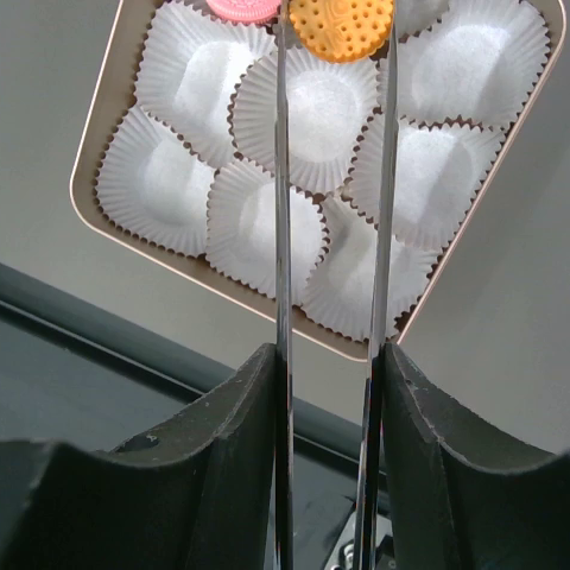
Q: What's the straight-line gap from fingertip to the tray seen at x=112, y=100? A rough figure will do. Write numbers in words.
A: eighteen centimetres
